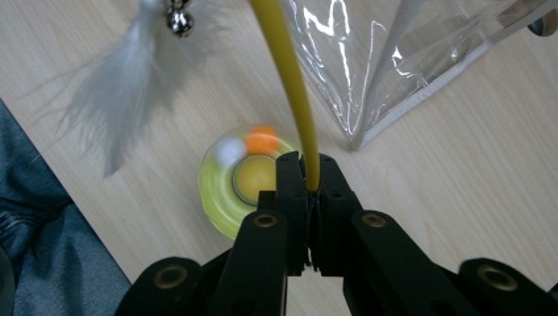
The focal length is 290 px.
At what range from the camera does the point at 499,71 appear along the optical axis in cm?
31.3

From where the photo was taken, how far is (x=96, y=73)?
0.829 feet

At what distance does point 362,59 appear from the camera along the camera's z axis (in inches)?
11.34

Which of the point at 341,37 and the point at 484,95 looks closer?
the point at 341,37

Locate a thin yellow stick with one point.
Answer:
(290, 79)

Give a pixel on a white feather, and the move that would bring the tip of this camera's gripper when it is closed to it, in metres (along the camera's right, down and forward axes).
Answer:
(124, 99), offset (-0.147, -0.059, 0.142)

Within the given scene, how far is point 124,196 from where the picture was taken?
0.250 metres

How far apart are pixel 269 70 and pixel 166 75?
9.5 centimetres

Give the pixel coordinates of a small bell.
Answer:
(179, 21)

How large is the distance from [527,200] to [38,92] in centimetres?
49.3

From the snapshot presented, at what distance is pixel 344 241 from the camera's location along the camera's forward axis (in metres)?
0.080

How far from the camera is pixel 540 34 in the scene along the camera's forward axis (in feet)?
1.074

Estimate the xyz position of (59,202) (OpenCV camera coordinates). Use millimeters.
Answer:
(-261, 53, 339)

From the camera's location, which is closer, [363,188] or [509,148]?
[363,188]

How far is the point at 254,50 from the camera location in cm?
27.4

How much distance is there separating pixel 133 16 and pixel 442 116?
32.0 cm

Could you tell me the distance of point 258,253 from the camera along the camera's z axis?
61mm

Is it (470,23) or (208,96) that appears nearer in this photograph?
(208,96)

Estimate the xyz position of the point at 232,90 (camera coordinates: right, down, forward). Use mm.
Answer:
(-43, -63, 269)

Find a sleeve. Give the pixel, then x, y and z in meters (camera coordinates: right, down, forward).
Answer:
[45,250], at (-0.234, 0.093, 0.285)

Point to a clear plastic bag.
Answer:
[387, 59]

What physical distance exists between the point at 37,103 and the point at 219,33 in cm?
16.9
